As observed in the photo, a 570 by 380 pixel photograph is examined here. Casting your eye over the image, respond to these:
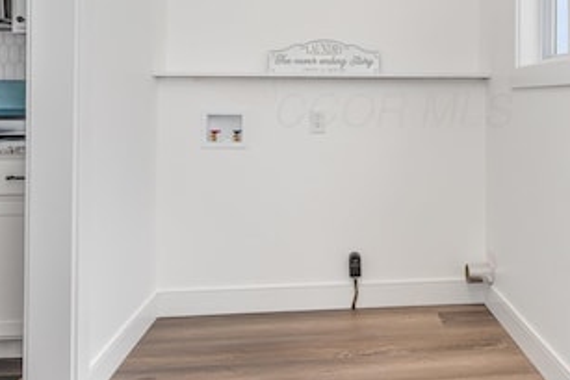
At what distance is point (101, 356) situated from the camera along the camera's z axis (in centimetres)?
227

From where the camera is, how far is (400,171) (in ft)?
9.02

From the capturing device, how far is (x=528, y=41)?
6.95ft

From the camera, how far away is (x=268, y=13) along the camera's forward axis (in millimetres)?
2708

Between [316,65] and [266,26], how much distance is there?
0.33 m

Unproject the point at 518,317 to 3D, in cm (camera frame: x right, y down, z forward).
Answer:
(103, 56, 225)

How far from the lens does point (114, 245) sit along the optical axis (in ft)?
7.75

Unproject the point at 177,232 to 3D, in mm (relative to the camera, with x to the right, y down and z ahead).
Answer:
(-514, 194, 2908)

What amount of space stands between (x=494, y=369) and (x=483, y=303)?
70 centimetres

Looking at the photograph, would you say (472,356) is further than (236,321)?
No

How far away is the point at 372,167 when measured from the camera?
9.06 ft

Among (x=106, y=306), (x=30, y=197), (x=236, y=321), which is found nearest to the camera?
(x=30, y=197)

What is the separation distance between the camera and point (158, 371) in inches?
94.0

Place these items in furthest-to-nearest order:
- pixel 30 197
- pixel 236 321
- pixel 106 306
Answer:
1. pixel 236 321
2. pixel 106 306
3. pixel 30 197

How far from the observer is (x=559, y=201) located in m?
1.78

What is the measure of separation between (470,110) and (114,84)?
170 cm

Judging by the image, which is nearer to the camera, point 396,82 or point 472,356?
point 472,356

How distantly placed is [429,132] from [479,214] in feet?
1.71

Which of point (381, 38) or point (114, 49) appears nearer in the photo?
point (114, 49)

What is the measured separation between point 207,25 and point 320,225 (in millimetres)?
1196

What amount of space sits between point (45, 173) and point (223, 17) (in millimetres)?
1240

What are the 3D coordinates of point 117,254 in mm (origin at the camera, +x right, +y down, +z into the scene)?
(-652, 243, 2412)

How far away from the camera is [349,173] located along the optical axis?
2780mm
